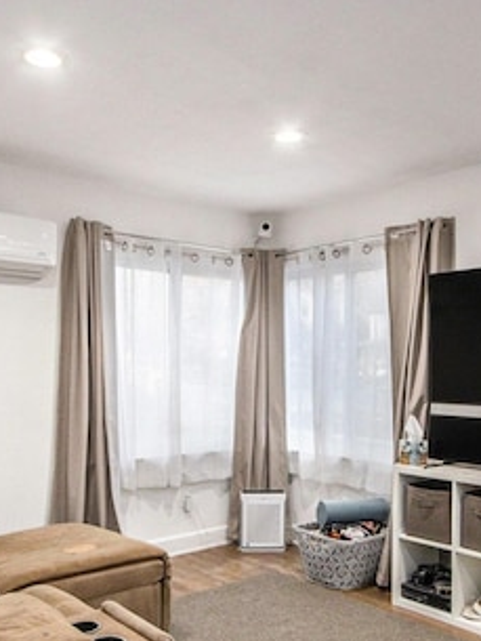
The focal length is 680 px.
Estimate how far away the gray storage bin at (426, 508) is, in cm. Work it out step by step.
Edges: (428, 480), (428, 540)
Physical span ≈ 32.6 cm
Span in pixels = 540 − 480 = 60 px
Depth = focal length × physical span / span in pixels = 680 × 32.6 / 60 = 369.5 cm
